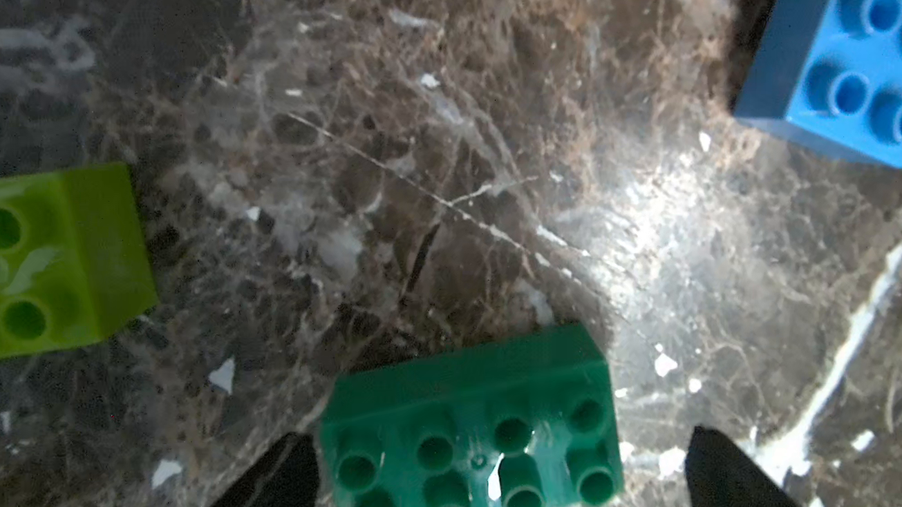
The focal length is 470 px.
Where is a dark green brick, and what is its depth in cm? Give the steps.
Location: (470, 455)
Edges: (329, 477), (614, 407)
Apparent span = sqrt((614 - 329)**2 + (477 - 407)**2) = 293 px
Physical span ~ 6.2 cm
Depth = focal length * physical span / apparent span = 470 * 6.2 / 293 = 9.9 cm
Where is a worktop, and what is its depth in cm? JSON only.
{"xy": [491, 108], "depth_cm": 11.1}
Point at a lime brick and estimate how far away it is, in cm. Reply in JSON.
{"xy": [11, 264], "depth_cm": 8.5}
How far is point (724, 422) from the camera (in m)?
0.13
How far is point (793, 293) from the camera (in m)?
0.13
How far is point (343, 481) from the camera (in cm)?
9.7
